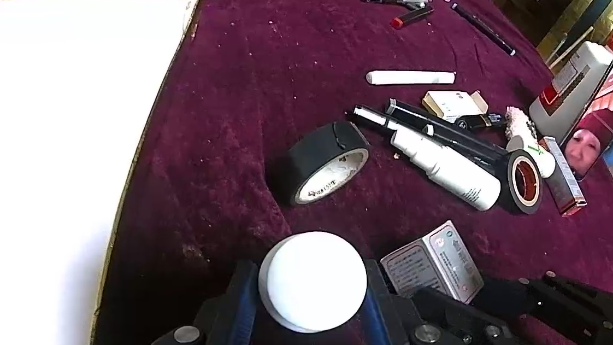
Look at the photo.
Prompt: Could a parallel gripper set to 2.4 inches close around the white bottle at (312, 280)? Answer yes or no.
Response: yes

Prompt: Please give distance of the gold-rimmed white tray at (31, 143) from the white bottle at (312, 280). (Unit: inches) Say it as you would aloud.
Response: eight inches

